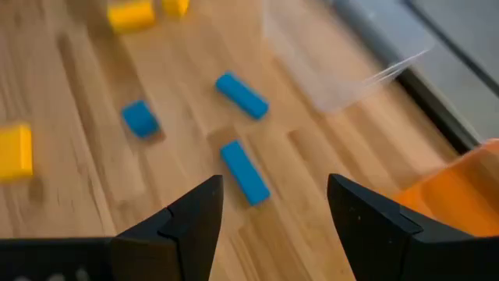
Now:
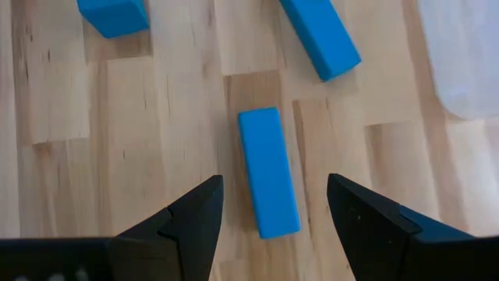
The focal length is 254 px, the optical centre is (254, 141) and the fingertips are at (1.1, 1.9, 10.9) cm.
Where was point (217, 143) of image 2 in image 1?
[213, 169]
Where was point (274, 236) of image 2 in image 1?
[258, 201]
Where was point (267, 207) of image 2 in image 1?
[249, 186]
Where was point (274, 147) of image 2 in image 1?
[242, 158]
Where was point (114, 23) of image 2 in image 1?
[143, 127]
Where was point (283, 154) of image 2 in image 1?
[249, 162]
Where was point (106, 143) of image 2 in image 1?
[156, 191]
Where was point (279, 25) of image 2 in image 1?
[225, 103]
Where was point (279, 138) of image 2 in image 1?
[243, 153]
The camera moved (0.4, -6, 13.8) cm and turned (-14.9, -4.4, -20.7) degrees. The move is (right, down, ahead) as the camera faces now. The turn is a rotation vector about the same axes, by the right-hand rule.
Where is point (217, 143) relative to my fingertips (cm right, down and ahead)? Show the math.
Same point in image 1: (213, 169)
Lens distortion: small
With the camera's turn undone = (213, 169) rotated by (14.9, 4.4, 20.7) degrees = (237, 91)
Shift in y = 91 − 143 = -52 px
Pixels from centre = 91 − 141 = -50 px
Depth = (focal length × move down − pixels from centre × move ahead) / shift = (254 × (-6) − (-50) × 13.8) / (-52) = (-1524 − (-690)) / (-52) = -834 / (-52) = 16.0 cm
Right of the camera = (x − centre x) × depth / focal length = (217 − 254) × 16.0 / 254 = -2.3 cm
Down from the camera = (y − centre y) × depth / focal length = (143 − 141) × 16.0 / 254 = 0.1 cm
Offset = (right, down, depth) − fingertips = (-2.3, 0.1, 16.0) − (1.1, 1.9, 10.9) = (-3.4, -1.8, 5.1) cm
Between the fingers? no
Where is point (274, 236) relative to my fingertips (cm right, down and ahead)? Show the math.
Same point in image 1: (258, 201)
Lens distortion: small
With the camera's turn undone = (258, 201) rotated by (14.9, 4.4, 20.7) degrees = (268, 136)
Shift in y = 136 − 236 = -100 px
Pixels from centre = 136 − 141 = -5 px
Depth = (focal length × move down − pixels from centre × move ahead) / shift = (254 × (-6) − (-5) × 13.8) / (-100) = (-1524 − (-69)) / (-100) = -1455 / (-100) = 14.6 cm
Right of the camera = (x − centre x) × depth / focal length = (274 − 254) × 14.6 / 254 = 1.1 cm
Down from the camera = (y − centre y) × depth / focal length = (236 − 141) × 14.6 / 254 = 5.5 cm
Offset = (right, down, depth) − fingertips = (1.1, 5.5, 14.6) − (1.1, 1.9, 10.9) = (0.0, 3.6, 3.7) cm
Between the fingers? no
